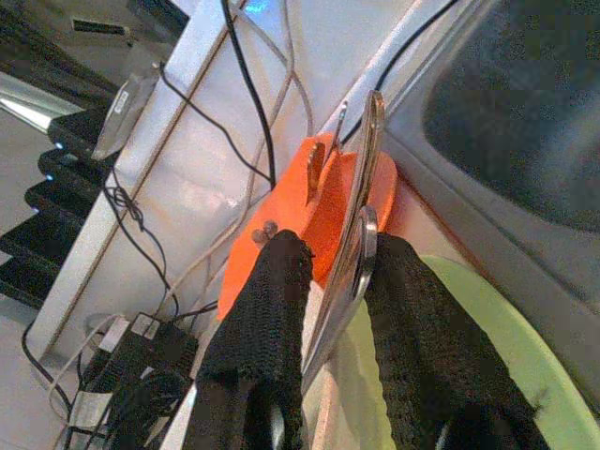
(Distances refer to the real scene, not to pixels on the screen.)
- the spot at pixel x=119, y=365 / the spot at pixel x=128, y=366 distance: 1.3 centimeters
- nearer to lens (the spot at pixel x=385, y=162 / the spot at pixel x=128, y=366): the spot at pixel x=385, y=162
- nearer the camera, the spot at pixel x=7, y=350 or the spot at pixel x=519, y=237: the spot at pixel x=519, y=237
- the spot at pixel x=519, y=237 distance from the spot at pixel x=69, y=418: 58.0 centimeters
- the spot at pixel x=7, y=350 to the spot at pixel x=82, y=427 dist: 23.8 centimeters
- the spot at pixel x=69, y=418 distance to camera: 49.9 centimeters
